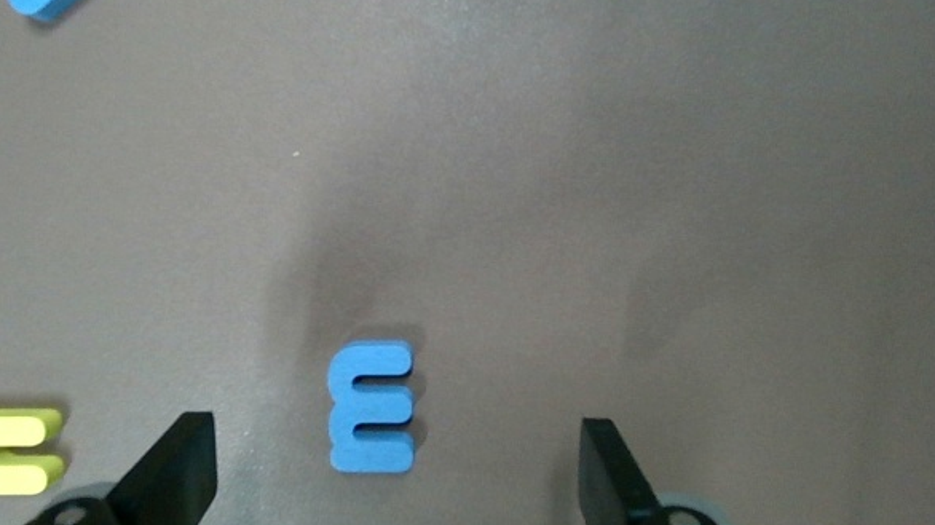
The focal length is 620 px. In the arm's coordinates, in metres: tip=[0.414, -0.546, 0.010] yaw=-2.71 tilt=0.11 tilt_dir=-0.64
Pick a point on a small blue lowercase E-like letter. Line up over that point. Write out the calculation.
Small blue lowercase E-like letter: at (370, 409)
Spot straight below the gripper: (402, 433)
Error right in the image: about -0.009 m
Error up in the image: about 0.007 m
Image right, in the arm's axes = (cos(yaw), sin(yaw)) = (cos(-2.71), sin(-2.71)) = (-0.908, -0.418)
Image up, in the arm's axes = (-sin(yaw), cos(yaw)) = (0.418, -0.908)
Move = error right * image right + error up * image up = -0.009 * (-0.908, -0.418) + 0.007 * (0.418, -0.908) = (0.011, -0.003) m
New position = tip + move = (0.414, -0.546) + (0.011, -0.003) = (0.425, -0.549) m
Distance to move = sqrt(0.011^2 + (-0.003)^2) = 0.011 m
Lined up to begin with (within 0.02 m)? 0.011 < 0.02, so yes
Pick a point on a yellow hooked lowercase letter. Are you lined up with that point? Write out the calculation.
Yellow hooked lowercase letter: at (3, 447)
Spot straight below the gripper: (402, 433)
Error right in the image: about -0.122 m
Error up in the image: about -0.007 m
Image right, in the arm's axes = (cos(yaw), sin(yaw)) = (cos(-2.71), sin(-2.71)) = (-0.908, -0.418)
Image up, in the arm's axes = (-sin(yaw), cos(yaw)) = (0.418, -0.908)
Move = error right * image right + error up * image up = -0.122 * (-0.908, -0.418) + (-0.007) * (0.418, -0.908) = (0.108, 0.057) m
New position = tip + move = (0.414, -0.546) + (0.108, 0.057) = (0.522, -0.489) m
Distance to move = sqrt(0.108^2 + 0.057^2) = 0.122 m
Lined up (within 0.02 m)? 0.122 >= 0.02, so no
